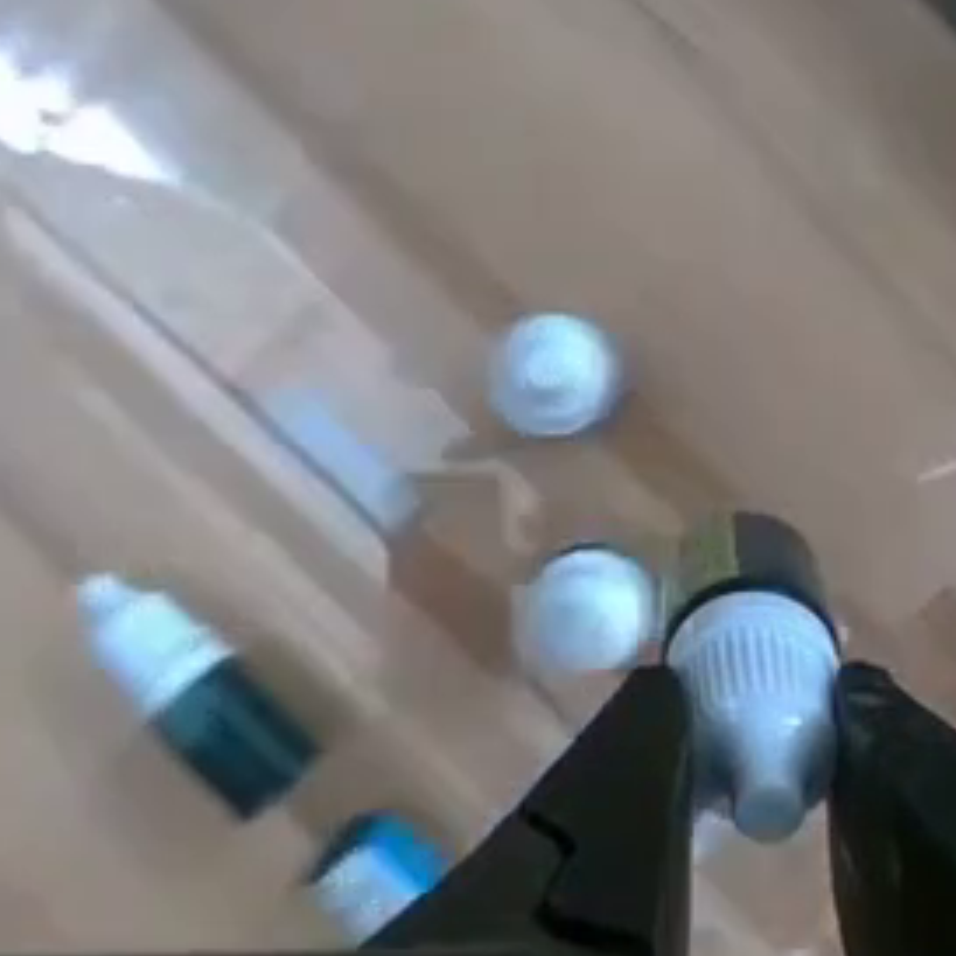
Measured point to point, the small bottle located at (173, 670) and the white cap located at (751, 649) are 12 centimeters apart.
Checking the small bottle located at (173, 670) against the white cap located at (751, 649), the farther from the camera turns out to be the small bottle.
